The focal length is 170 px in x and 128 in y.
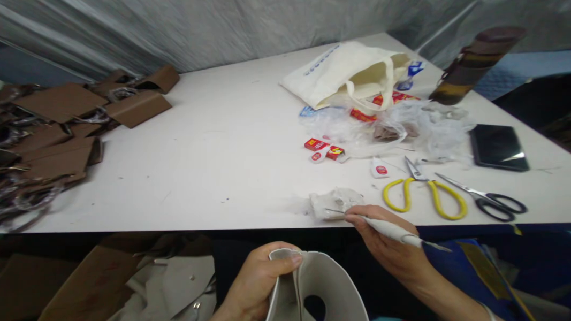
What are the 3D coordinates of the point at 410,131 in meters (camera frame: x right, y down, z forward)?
(0.307, -0.094, 0.436)

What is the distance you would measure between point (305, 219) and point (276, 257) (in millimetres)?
111

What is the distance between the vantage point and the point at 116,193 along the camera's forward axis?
0.494m

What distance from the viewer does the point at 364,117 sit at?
1.665 ft

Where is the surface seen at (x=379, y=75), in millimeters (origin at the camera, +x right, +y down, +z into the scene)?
(350, -425, 652)

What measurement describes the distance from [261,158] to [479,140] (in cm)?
53.5

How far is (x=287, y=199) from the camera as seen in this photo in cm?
40.0

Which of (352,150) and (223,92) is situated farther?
(223,92)

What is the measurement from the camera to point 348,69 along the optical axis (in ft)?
1.828

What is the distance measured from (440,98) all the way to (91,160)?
3.920 ft

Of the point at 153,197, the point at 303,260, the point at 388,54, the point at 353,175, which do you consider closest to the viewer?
the point at 303,260

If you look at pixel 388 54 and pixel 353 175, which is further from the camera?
pixel 388 54

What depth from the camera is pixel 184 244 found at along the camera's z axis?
753 millimetres

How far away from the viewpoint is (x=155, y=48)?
920mm

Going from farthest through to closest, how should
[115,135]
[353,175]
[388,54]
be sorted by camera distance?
[115,135] → [388,54] → [353,175]

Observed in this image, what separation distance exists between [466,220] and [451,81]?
1.516ft

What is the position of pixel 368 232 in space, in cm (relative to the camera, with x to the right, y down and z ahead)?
(11.4, 13.3, 24.5)

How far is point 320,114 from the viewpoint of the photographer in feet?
1.760

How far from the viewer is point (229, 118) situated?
63.6cm

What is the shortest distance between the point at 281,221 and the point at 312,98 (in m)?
0.518

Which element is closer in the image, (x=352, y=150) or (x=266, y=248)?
(x=266, y=248)

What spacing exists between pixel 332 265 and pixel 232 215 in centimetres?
23.9

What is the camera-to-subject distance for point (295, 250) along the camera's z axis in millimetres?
276
